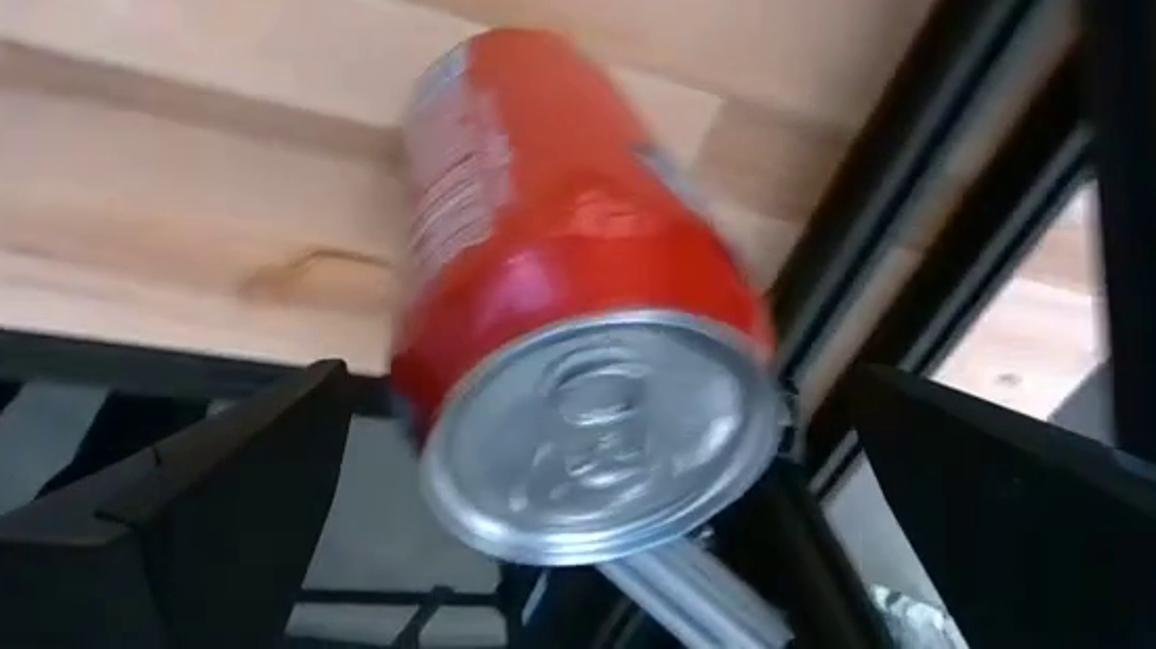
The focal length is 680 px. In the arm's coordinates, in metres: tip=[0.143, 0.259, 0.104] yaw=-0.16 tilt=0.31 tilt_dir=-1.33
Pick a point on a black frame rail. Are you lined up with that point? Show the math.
Black frame rail: pixel (1003, 171)
Where the gripper would land: (621, 385)
Gap right in the image ≈ 0.150 m
Gap up in the image ≈ -0.026 m (measured in the arm's xy plane; from this camera angle, the point appears above the landing spot)
Image right, in the arm's axes = (cos(yaw), sin(yaw)) = (cos(-0.16), sin(-0.16)) = (0.987, -0.159)
Image up, in the arm's axes = (-sin(yaw), cos(yaw)) = (0.159, 0.987)
Move = gap right × image right + gap up × image up = 0.150 × (0.987, -0.159) + (-0.026) × (0.159, 0.987) = (0.144, -0.050) m
New position = tip + move = (0.143, 0.259) + (0.144, -0.050) = (0.287, 0.209) m
Length of the move = √(0.144² + (-0.050)²) = 0.152 m
Lined up (within 0.02 m)? 0.152 ≥ 0.02, so no
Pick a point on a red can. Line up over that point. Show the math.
Red can: pixel (574, 347)
Where the gripper would land: (621, 385)
Gap right in the image ≈ -0.009 m
Gap up in the image ≈ 0.016 m
Image right, in the arm's axes = (cos(yaw), sin(yaw)) = (cos(-0.16), sin(-0.16)) = (0.987, -0.159)
Image up, in the arm's axes = (-sin(yaw), cos(yaw)) = (0.159, 0.987)
Move = gap right × image right + gap up × image up = -0.009 × (0.987, -0.159) + 0.016 × (0.159, 0.987) = (-0.006, 0.017) m
New position = tip + move = (0.143, 0.259) + (-0.006, 0.017) = (0.137, 0.276) m
Length of the move = √((-0.006)² + 0.017²) = 0.018 m
Lined up before moving (within 0.02 m)? 0.018 < 0.02, so yes
